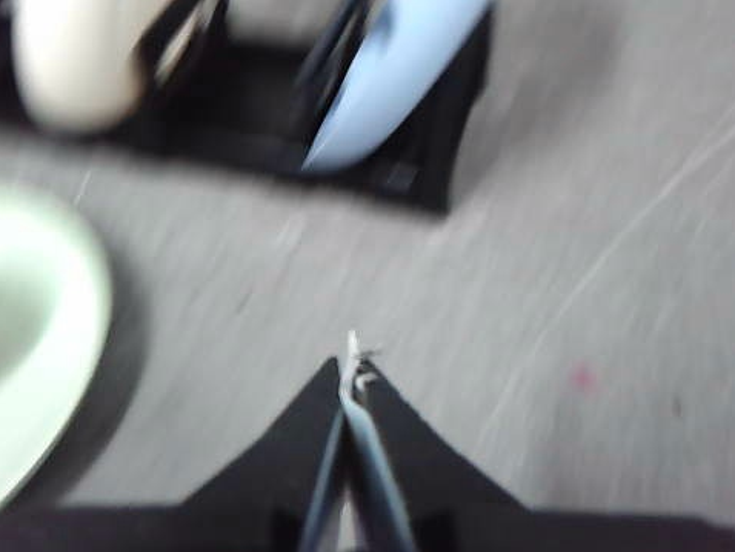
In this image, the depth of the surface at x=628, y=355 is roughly 30.8 cm.
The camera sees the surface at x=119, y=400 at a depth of 30.8 cm.
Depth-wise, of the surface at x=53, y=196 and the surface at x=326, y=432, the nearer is the surface at x=326, y=432.
